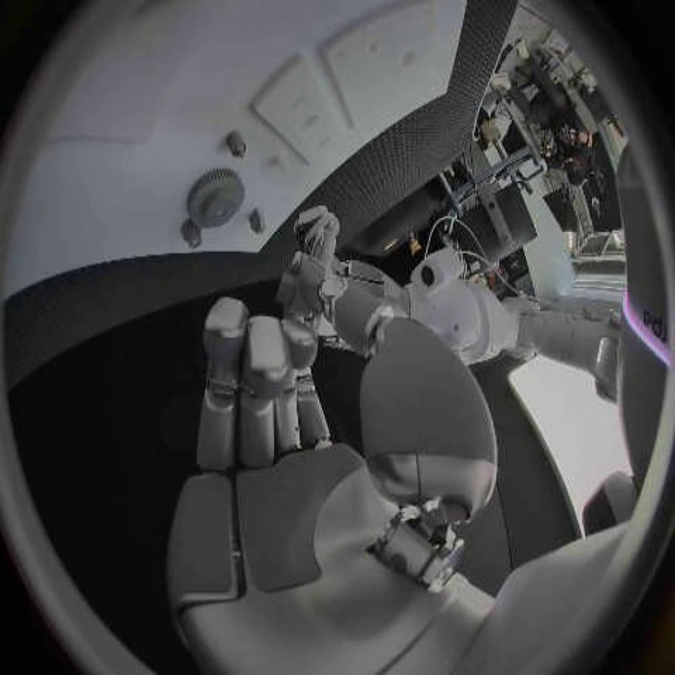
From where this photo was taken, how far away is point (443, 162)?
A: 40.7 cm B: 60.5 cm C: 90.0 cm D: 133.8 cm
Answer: A
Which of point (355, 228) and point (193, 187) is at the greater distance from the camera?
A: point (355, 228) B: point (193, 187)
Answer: A
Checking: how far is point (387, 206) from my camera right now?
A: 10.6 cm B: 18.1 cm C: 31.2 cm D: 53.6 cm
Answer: D
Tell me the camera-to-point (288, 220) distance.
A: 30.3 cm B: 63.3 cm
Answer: A
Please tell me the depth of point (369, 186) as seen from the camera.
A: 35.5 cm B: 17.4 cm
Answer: A
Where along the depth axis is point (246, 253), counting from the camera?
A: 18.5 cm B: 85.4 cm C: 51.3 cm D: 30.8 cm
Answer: D
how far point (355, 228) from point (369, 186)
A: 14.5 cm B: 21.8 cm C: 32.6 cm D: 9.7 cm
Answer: B
